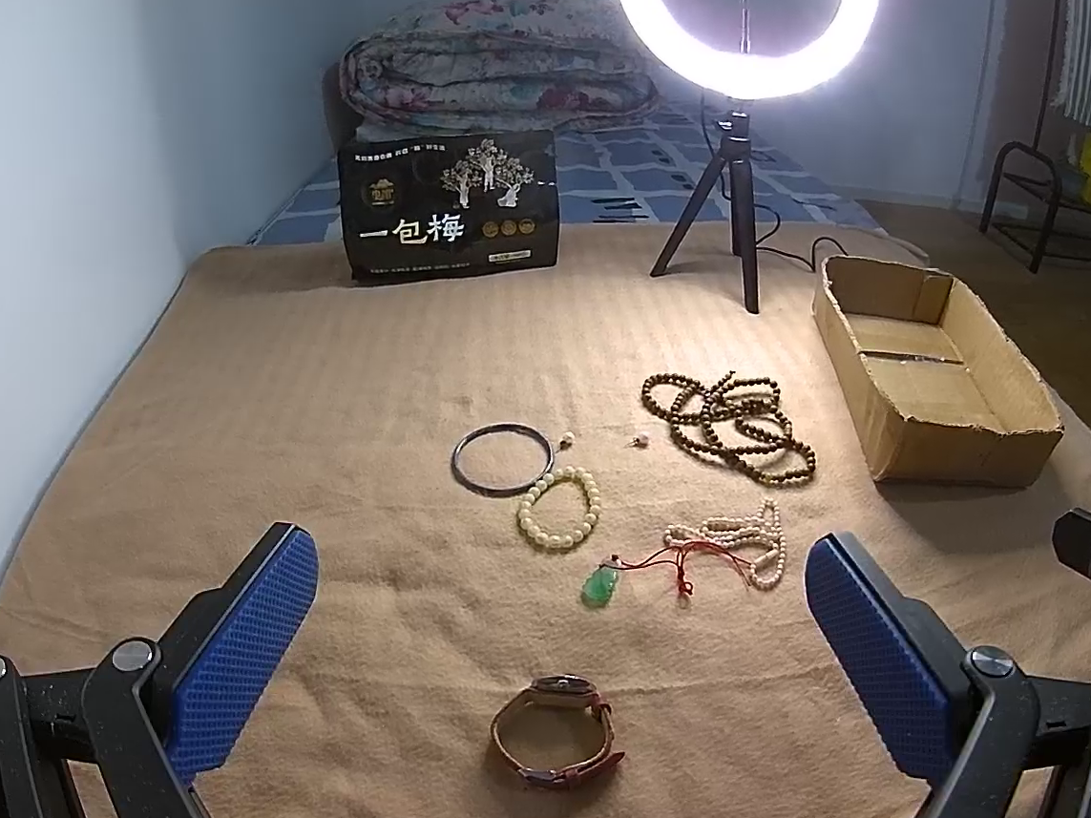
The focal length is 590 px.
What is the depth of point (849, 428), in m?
0.428
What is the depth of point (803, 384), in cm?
47.8
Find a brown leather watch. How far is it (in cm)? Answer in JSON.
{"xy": [552, 690], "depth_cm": 25.4}
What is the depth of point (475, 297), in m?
0.600
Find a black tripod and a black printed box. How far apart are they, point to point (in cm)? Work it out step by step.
Black tripod: at (732, 152), depth ≈ 55.4 cm
Black printed box: at (430, 208), depth ≈ 59.9 cm
Gap across the image ≈ 31.7 cm
Depth gap = 59.9 - 55.4 = 4.5 cm
Total distance = √(gap across the image² + depth gap²) = √(31.7² + 4.5²) = 32.0 cm
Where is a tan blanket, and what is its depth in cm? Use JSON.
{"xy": [286, 393], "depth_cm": 46.4}
